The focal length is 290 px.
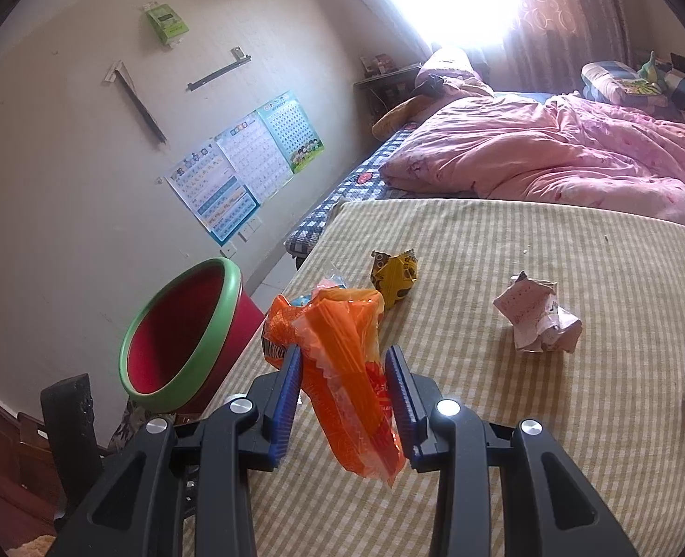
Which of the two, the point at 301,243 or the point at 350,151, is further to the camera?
the point at 350,151

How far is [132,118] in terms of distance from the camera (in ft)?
3.51

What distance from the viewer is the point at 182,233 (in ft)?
4.83

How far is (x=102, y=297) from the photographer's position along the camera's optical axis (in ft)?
3.77

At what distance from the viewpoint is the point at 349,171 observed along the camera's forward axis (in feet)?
8.03

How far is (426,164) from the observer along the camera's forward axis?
874 millimetres

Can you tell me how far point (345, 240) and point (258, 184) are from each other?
1654 millimetres

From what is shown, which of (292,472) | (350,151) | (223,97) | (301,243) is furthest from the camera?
(350,151)

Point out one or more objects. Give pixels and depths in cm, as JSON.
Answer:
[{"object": "pink quilt", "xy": [551, 156], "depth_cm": 63.4}, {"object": "orange snack bag", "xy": [342, 364], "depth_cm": 11.0}, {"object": "yellow wrapper", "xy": [393, 276], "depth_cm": 25.9}, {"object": "crumpled pink-and-white paper", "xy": [537, 323], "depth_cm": 17.0}]

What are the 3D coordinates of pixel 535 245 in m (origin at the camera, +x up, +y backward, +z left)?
(0.034, -0.245, -0.199)

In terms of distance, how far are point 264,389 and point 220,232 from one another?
177.0 cm

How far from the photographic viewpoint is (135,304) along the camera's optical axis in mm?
1310

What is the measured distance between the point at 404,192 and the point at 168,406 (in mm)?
1007

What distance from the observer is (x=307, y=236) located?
3.513 feet

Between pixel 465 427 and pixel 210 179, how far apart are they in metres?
1.82

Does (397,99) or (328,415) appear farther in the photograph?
(397,99)

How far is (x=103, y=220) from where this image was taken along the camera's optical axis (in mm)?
1095

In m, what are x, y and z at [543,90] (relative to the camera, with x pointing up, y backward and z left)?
(1.634, -1.596, -1.723)
